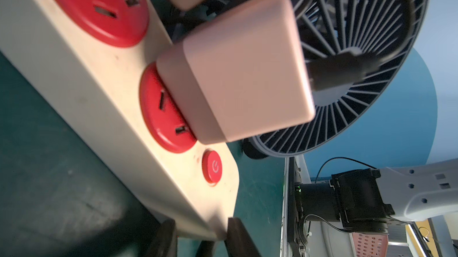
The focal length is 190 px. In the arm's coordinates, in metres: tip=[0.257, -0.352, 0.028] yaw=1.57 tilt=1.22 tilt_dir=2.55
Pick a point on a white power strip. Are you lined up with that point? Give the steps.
White power strip: pixel (83, 74)
Spot straight below the gripper: (204, 212)
Gap right in the picture ≈ -0.070 m
Gap up in the picture ≈ 0.036 m
Picture right, in the arm's axes = (cos(yaw), sin(yaw)) = (cos(1.57), sin(1.57)) = (0.001, 1.000)
Picture up, in the arm's axes = (-sin(yaw), cos(yaw)) = (-1.000, 0.001)
Move = gap right × picture right + gap up × picture up = -0.070 × (0.001, 1.000) + 0.036 × (-1.000, 0.001) = (-0.036, -0.070) m
New position = tip + move = (0.257, -0.352) + (-0.036, -0.070) = (0.221, -0.422) m
Distance to move = √((-0.036)² + (-0.070)²) = 0.079 m
Lined up (within 0.02 m)? 0.079 ≥ 0.02, so no
